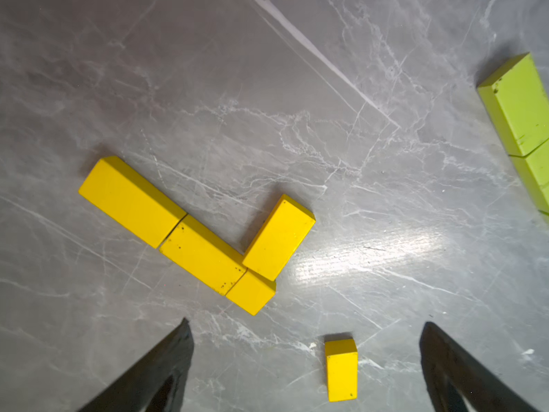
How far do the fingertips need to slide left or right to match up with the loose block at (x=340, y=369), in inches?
Right: 1.2 in
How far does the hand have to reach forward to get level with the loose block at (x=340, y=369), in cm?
7.1 cm
